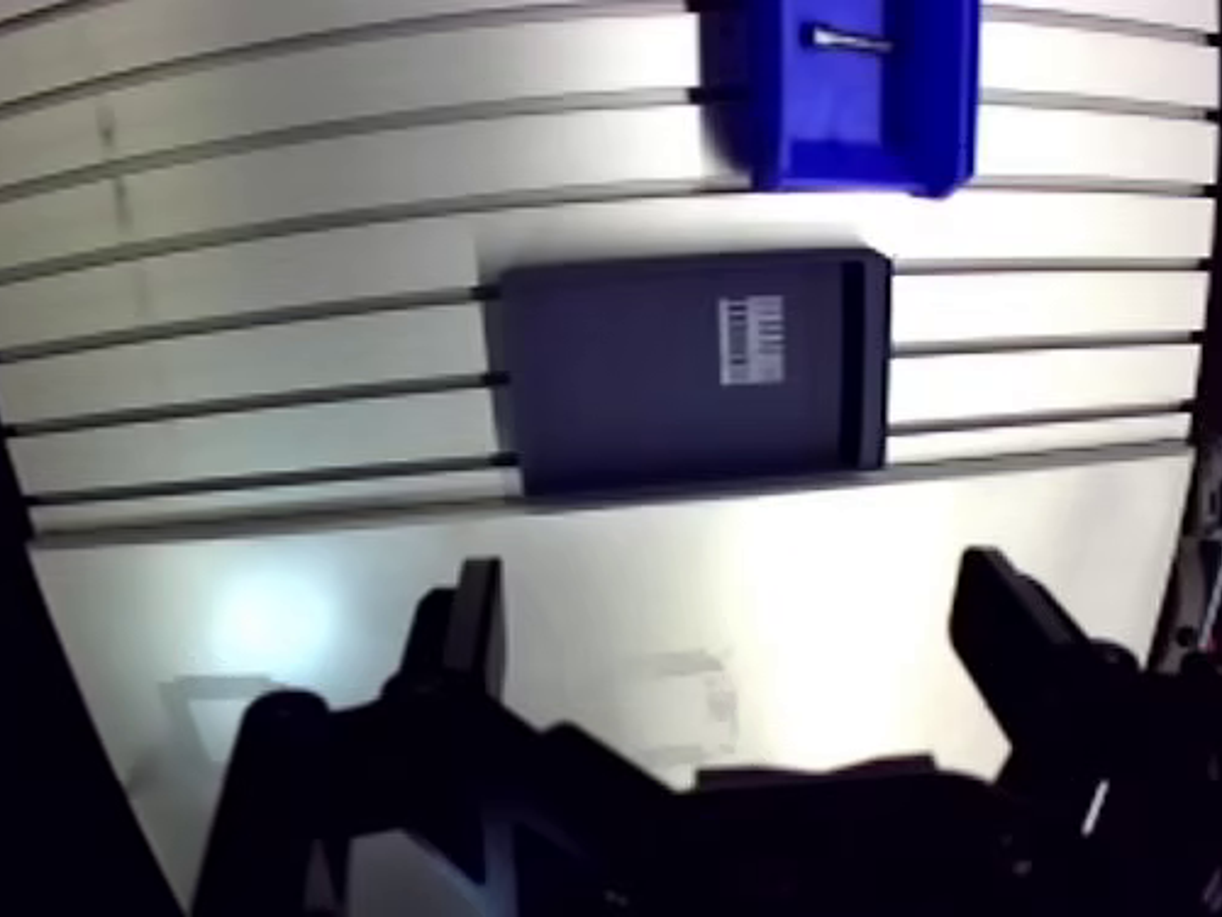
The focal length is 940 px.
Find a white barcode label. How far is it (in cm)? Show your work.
Pixel: (752, 337)
Opposite edges: (752, 296), (752, 384)
Apparent size = 384 - 296 = 88 px
Physical size ≈ 5.0 cm
Depth = focal length · physical size / apparent size = 940 · 5.0 / 88 = 53.4 cm
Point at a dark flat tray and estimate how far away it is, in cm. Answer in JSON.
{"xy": [613, 379], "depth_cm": 52.1}
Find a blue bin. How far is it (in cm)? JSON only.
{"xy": [859, 164], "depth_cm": 45.9}
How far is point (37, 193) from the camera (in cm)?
47.4
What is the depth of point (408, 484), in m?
0.552
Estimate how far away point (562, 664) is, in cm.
58.8
